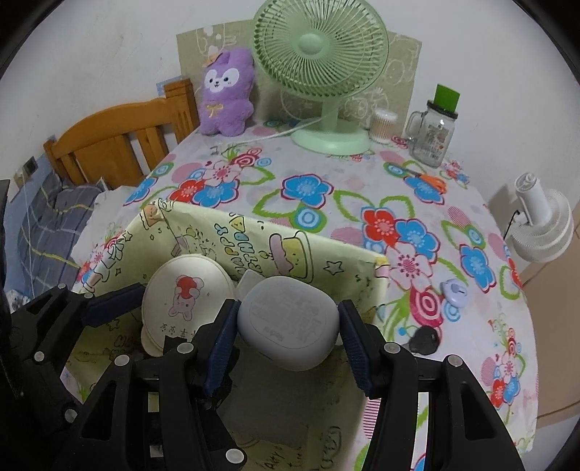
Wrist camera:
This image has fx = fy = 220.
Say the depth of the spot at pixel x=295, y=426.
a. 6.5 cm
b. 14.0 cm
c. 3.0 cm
b
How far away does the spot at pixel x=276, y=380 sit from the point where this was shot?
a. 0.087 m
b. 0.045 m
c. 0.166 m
c
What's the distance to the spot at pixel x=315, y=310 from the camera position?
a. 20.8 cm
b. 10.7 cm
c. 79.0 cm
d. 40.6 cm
b
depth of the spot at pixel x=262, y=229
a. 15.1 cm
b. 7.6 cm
a
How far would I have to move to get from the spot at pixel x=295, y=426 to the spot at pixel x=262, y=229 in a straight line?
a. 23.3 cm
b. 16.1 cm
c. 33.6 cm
b
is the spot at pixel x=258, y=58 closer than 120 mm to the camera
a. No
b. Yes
a
